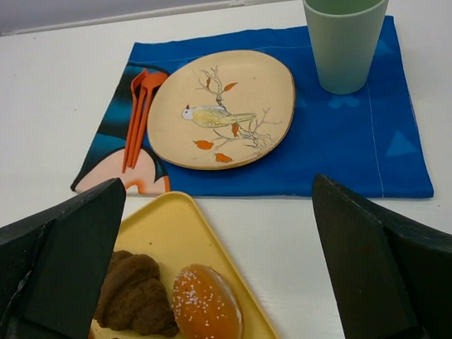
The true width of the plate is 20 centimeters.
The z-distance from the camera to the plate is 41 centimeters.
